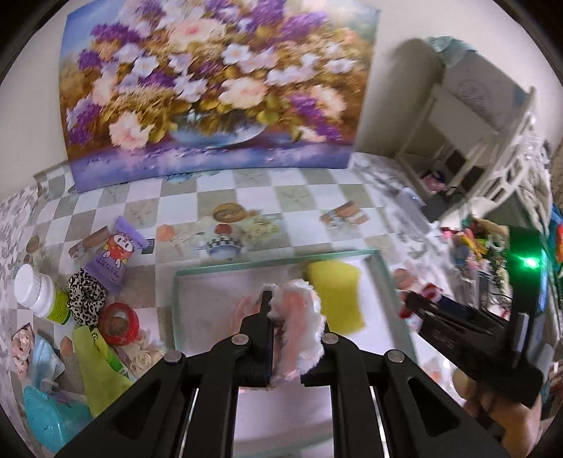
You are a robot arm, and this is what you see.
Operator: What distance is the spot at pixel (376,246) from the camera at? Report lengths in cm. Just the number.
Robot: 35.2
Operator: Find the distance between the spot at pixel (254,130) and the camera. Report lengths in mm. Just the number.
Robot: 341
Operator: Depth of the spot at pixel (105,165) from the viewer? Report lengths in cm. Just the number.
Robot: 27.9
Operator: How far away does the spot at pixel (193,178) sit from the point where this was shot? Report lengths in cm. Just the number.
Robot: 35.3
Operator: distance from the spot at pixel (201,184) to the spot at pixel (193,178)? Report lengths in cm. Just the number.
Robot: 2.3
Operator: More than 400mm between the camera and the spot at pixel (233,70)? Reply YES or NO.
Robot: NO
